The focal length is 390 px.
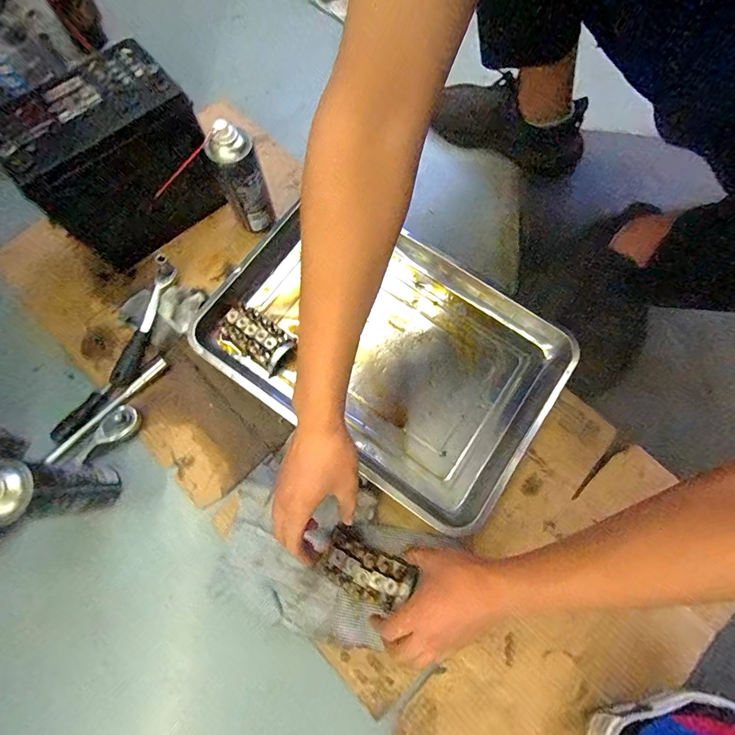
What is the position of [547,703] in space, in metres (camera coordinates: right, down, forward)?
(0.220, 0.410, 0.475)

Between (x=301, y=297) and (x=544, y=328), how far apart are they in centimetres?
40.9

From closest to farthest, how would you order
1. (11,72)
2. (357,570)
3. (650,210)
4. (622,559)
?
(622,559) < (357,570) < (650,210) < (11,72)

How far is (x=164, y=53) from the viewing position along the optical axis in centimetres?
70.6

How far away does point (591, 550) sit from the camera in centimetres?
33.0

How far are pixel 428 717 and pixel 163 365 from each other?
1.904 feet

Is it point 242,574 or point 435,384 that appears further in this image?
point 435,384

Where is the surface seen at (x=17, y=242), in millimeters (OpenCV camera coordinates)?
(-566, -201, 628)

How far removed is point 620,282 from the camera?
1.970 feet

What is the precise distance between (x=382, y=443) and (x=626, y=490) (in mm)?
347

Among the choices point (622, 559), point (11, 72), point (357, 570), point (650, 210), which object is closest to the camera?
point (622, 559)

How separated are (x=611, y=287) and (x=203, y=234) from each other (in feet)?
2.163

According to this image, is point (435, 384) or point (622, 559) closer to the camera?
point (622, 559)

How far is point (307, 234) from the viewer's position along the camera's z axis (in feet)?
1.048

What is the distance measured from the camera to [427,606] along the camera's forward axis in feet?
1.344

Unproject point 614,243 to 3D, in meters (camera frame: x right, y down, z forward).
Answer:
(0.355, -0.179, 0.559)

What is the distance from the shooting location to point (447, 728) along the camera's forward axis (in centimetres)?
46.5

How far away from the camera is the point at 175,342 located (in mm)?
593

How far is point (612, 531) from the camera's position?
0.328 meters

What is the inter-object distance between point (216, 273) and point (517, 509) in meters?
0.583

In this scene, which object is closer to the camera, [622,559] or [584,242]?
[622,559]

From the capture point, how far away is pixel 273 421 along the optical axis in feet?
1.886

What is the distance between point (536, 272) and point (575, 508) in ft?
1.247
